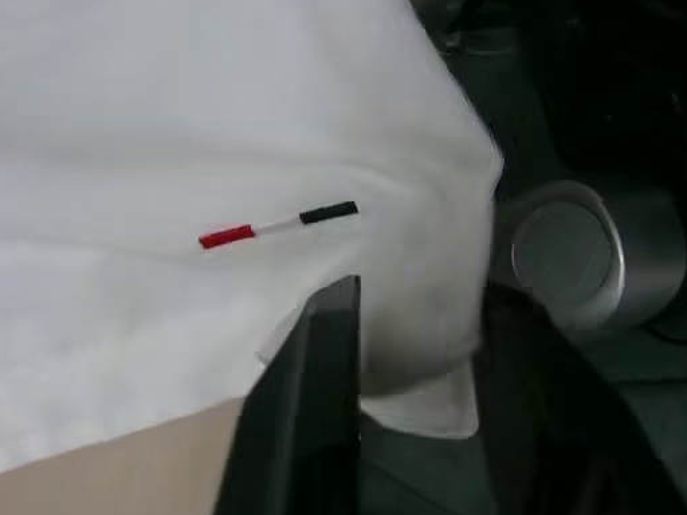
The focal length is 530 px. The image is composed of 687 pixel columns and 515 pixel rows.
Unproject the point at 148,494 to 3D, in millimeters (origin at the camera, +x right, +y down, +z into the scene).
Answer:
(-51, 62, 136)

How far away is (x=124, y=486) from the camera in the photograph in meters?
0.137

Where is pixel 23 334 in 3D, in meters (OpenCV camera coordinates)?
(-0.097, 0.023, 0.160)

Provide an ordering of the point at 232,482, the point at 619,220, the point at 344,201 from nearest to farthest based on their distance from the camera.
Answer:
the point at 232,482 < the point at 344,201 < the point at 619,220

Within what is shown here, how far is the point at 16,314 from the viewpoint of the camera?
16.2 centimetres

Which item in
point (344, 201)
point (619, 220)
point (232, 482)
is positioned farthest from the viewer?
point (619, 220)

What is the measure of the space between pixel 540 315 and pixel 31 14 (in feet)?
0.641

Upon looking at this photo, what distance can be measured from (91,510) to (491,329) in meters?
0.119

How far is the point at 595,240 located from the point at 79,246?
0.819 feet

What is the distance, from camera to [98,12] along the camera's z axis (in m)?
0.183

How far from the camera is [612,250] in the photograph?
27.6 centimetres

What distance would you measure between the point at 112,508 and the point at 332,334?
101 millimetres

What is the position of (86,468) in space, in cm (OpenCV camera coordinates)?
(-6.7, 5.6, 13.8)

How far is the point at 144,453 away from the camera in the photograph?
5.36 inches

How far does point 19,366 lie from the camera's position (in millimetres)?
158

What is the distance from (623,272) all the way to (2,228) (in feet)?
0.907

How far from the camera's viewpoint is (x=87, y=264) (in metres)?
0.156

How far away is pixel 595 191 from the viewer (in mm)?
282

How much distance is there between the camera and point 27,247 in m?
0.163

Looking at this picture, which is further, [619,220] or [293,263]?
[619,220]

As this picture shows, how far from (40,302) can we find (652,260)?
0.280 metres

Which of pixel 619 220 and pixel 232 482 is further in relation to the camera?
pixel 619 220

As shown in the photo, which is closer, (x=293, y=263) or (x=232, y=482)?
(x=232, y=482)
